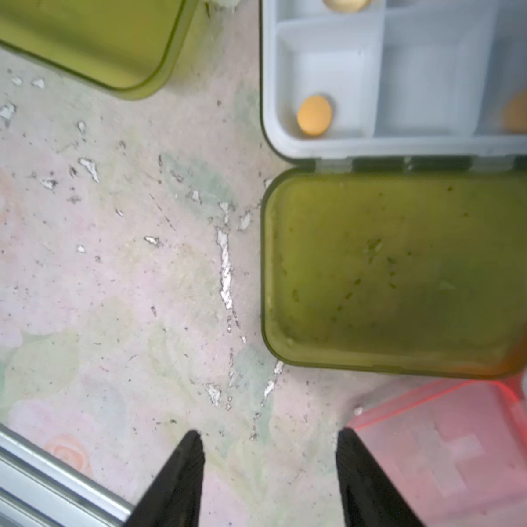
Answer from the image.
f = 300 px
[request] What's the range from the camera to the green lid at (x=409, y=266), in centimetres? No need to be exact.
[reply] 11 centimetres
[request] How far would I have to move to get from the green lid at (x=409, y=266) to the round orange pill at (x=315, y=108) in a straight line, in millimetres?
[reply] 65 millimetres
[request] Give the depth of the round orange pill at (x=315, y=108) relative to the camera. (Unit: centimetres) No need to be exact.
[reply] 10 centimetres
